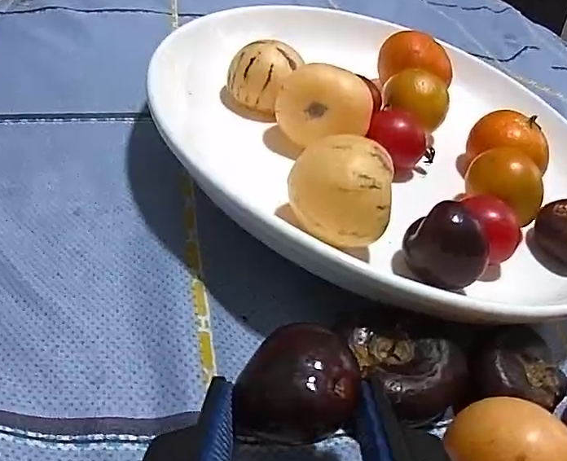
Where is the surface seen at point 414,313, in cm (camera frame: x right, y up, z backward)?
(4.3, -2.7, -15.9)

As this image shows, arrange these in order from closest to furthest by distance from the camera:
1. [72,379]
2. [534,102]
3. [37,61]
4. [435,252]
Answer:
[72,379] < [435,252] < [37,61] < [534,102]

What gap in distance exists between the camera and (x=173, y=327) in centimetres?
15.9

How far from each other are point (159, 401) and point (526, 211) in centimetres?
17.6

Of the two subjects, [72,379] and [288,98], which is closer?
[72,379]

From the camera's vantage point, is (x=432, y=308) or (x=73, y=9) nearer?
(x=432, y=308)

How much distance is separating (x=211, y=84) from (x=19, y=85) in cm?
11.4

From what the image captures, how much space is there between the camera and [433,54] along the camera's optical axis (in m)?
0.276

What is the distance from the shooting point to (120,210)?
0.195m

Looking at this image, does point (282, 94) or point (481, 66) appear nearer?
point (282, 94)

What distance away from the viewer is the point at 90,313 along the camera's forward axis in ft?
0.514

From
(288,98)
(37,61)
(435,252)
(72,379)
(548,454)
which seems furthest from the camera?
(37,61)

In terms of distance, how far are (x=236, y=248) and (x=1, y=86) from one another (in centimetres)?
18.0

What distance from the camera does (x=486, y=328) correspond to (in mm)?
163

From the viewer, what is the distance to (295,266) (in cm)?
19.1

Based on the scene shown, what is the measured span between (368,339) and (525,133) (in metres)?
0.153

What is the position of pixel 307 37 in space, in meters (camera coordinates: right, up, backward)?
(0.015, 0.126, -0.310)

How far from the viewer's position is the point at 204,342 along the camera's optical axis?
0.158 metres

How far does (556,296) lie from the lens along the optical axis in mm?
191

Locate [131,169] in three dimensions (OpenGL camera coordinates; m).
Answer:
(-0.067, 0.028, -0.215)

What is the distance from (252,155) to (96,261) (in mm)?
86

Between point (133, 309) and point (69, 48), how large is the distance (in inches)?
8.58

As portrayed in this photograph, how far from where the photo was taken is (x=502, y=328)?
0.163 meters
